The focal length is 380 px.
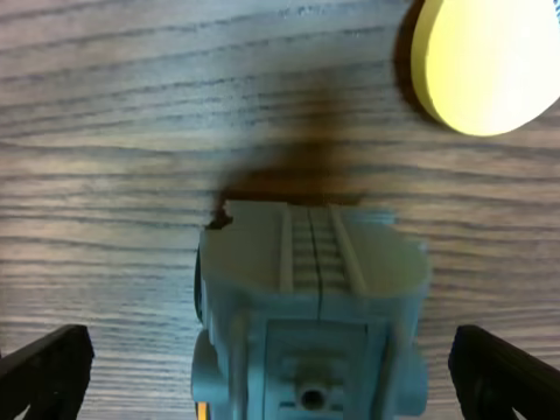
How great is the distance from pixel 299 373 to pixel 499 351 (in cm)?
4.1

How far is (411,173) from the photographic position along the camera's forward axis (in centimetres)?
12.6

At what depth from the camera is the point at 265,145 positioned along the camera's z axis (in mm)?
123

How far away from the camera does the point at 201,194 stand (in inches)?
5.09

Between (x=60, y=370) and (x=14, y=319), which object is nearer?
(x=60, y=370)

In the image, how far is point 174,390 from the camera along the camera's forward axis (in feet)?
0.528

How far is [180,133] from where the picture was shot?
0.122 meters

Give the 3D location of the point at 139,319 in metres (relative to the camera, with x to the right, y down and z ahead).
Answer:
(-0.056, 0.043, 0.148)

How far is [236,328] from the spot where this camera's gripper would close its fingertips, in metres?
0.030

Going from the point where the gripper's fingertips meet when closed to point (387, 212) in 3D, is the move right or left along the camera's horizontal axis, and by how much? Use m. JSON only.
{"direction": "right", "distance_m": 0.041}

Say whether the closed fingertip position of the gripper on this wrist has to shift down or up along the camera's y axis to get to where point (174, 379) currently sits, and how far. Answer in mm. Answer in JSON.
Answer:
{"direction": "down", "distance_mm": 38}

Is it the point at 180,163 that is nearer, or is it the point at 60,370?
the point at 60,370

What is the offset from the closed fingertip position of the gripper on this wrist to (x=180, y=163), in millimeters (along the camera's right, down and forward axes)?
(-29, -50, 31)

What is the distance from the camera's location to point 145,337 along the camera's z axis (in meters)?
0.151

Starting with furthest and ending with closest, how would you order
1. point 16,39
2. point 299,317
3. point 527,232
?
1. point 527,232
2. point 16,39
3. point 299,317

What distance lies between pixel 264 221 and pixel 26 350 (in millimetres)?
58

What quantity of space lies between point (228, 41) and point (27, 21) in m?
0.061

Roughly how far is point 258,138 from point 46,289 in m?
0.103

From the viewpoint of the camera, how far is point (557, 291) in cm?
14.2

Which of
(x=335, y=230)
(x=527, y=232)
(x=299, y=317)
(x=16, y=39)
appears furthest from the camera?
(x=527, y=232)

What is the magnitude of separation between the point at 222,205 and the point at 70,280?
0.068m

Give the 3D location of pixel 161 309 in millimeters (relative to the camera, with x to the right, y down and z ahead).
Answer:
(-46, 39, 146)

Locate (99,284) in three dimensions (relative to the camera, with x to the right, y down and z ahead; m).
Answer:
(-0.069, 0.028, 0.143)

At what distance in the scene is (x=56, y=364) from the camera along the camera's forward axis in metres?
0.081

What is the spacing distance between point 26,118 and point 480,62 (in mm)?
136

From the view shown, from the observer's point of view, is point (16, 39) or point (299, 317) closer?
point (299, 317)

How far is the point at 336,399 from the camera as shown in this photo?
7.0 centimetres
